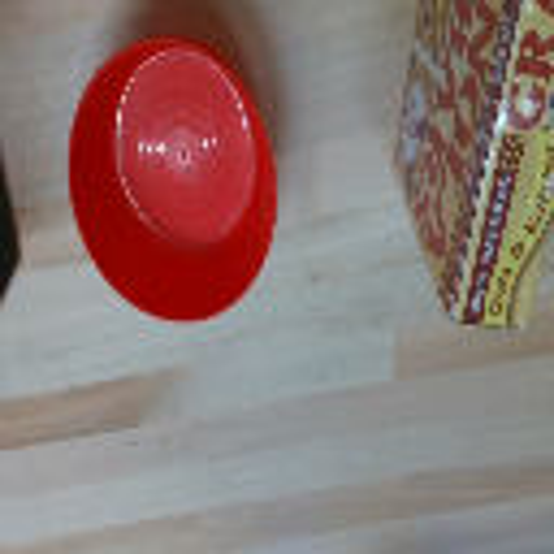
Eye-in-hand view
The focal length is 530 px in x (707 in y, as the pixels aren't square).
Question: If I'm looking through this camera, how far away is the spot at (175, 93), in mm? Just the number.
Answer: 306

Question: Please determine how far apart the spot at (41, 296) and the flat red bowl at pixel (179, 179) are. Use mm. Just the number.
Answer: 116

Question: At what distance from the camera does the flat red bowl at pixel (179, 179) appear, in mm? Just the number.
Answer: 324

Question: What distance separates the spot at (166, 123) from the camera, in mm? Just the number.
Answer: 312

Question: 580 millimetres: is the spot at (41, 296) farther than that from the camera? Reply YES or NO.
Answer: NO

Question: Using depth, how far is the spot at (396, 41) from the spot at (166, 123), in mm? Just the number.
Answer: 137

